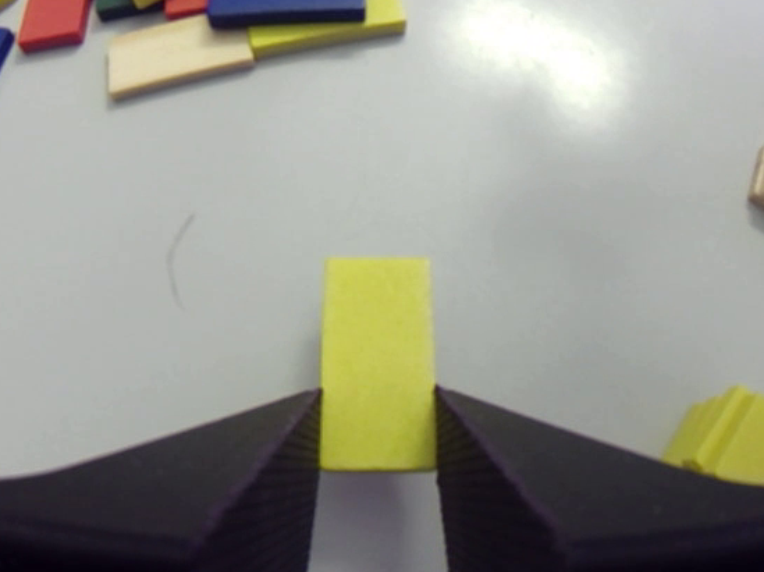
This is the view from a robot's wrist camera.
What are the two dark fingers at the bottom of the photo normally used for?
They are normally used for gripping and holding objects.
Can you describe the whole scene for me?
A gripper with two dark fingers is holding a block over a smooth, shiny surface. More flat blocks in several colours are gathered at the top left, and others sit near the right edge. A bright reflection of light shows on the surface towards the top.
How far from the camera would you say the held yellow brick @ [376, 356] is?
approximately 13.2 centimetres
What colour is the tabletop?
The tabletop is a light grey.
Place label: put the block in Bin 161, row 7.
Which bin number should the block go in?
The block should go in Bin 161.
